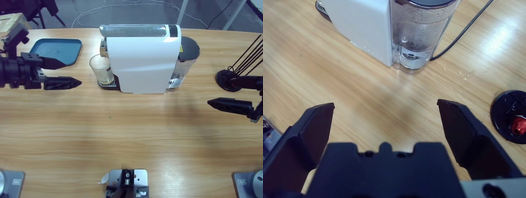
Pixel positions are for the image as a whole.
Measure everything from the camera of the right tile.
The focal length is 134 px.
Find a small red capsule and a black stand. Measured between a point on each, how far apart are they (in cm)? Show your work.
Small red capsule: pixel (519, 125), depth ≈ 23.4 cm
Black stand: pixel (506, 113), depth ≈ 26.6 cm
Gap across the image ≈ 2.0 cm
Depth gap = 26.6 - 23.4 = 3.2 cm
Straight-line distance = sqrt(gap across the image^2 + depth gap^2) = sqrt(2.0^2 + 3.2^2) = 3.8 cm
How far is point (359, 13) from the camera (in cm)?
21.6
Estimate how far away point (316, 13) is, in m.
0.364
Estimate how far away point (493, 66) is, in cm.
29.7
